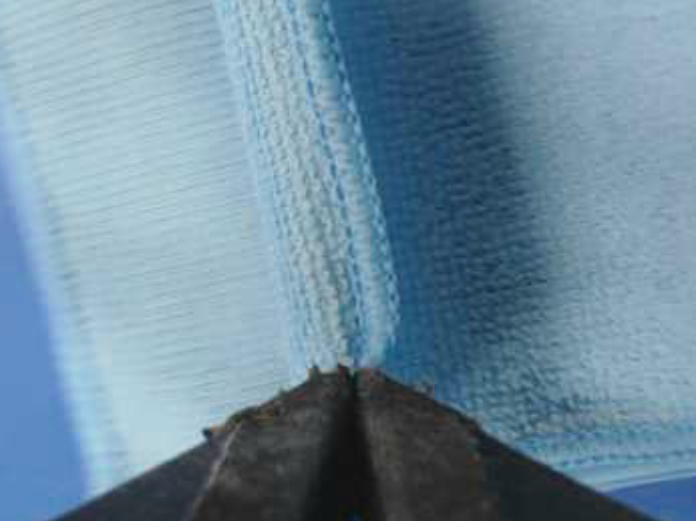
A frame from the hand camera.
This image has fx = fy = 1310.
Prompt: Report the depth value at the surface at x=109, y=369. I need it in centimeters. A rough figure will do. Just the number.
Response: 20

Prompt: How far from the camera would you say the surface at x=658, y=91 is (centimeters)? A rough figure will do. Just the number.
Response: 19

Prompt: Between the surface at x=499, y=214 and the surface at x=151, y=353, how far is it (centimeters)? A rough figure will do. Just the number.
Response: 6

